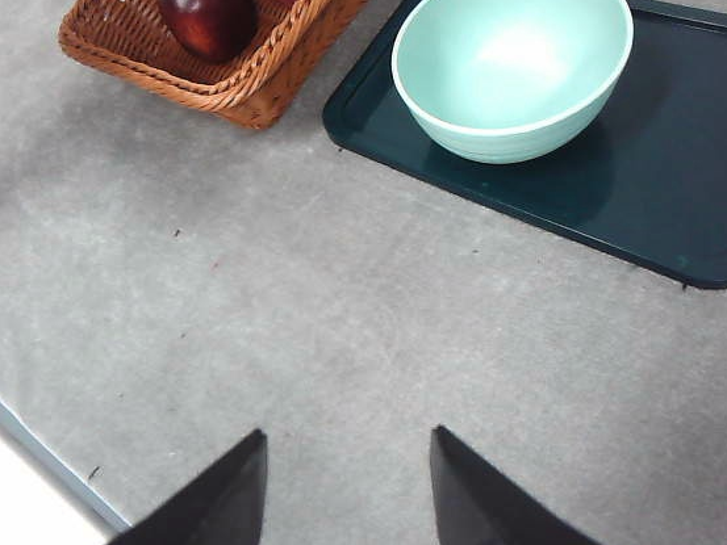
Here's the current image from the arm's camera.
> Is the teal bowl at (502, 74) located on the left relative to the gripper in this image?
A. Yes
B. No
B. No
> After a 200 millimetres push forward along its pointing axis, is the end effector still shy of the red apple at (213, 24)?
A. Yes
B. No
A. Yes
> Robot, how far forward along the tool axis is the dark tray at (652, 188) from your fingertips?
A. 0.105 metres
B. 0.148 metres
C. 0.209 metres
C. 0.209 metres
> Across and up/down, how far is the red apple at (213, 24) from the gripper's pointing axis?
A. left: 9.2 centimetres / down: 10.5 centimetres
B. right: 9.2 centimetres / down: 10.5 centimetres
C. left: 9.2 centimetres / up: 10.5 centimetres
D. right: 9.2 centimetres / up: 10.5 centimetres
C. left: 9.2 centimetres / up: 10.5 centimetres
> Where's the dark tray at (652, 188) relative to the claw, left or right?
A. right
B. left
A. right
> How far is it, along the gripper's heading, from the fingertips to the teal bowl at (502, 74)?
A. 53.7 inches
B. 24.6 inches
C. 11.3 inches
C. 11.3 inches
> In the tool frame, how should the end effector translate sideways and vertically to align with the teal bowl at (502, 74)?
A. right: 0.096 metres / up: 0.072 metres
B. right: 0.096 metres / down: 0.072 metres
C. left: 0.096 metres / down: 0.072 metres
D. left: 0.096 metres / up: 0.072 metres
A. right: 0.096 metres / up: 0.072 metres
